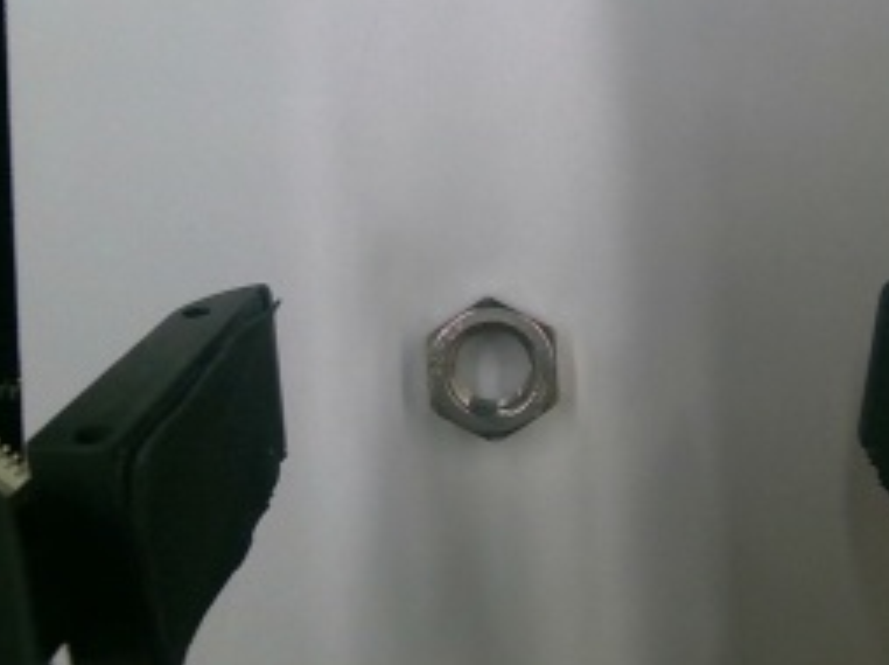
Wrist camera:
The steel hex nut measures 0.021m across.
The steel hex nut is at a depth of 0.129m.
